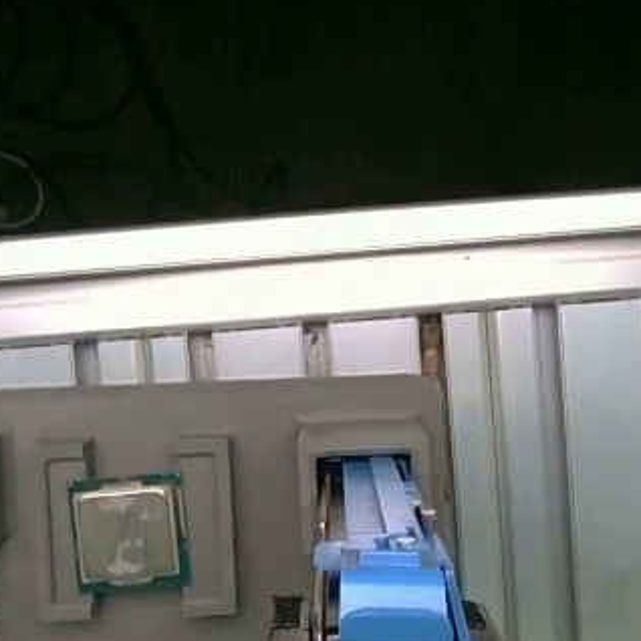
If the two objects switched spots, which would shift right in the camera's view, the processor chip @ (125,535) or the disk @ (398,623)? the processor chip
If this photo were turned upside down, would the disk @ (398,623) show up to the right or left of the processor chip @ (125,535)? left
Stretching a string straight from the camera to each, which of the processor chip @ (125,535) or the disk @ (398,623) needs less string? the disk
